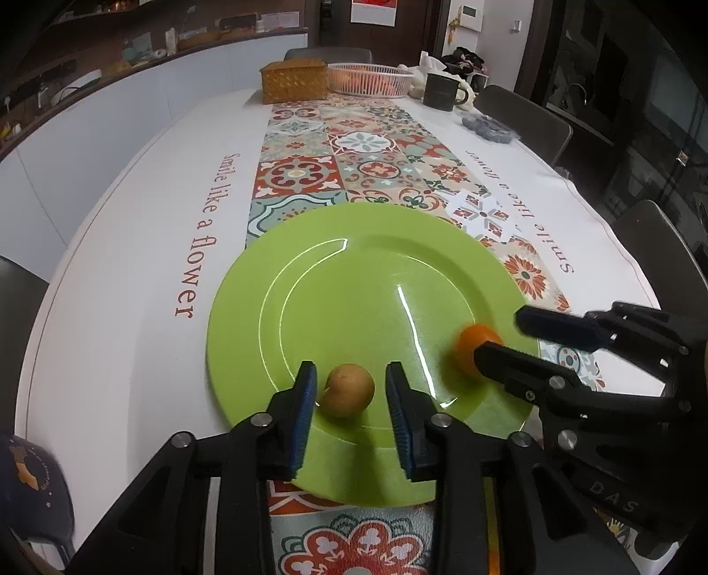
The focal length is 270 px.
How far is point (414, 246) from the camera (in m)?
0.216
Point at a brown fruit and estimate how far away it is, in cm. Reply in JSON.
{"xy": [348, 394], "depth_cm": 12.6}
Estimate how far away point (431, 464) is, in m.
0.065
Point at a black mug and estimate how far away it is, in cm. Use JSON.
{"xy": [441, 88], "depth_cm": 51.1}
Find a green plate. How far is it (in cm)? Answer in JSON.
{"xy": [372, 286], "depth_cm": 19.8}
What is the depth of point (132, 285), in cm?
19.2
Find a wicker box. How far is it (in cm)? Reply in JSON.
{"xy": [288, 80], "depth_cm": 47.0}
